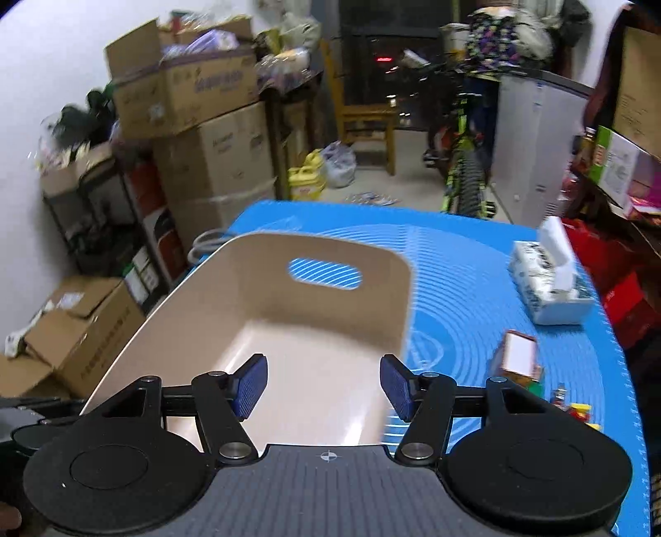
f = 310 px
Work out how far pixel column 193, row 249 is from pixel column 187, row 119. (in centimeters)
approx 49.2 centimeters
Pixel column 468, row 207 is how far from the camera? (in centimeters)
Roughly 71.9 centimeters.
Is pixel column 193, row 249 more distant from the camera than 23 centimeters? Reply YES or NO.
YES
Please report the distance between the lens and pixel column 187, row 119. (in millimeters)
714 millimeters or so.
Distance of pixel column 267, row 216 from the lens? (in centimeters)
It's roughly 60.2 centimeters from the lens.
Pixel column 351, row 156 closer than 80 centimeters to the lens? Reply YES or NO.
NO
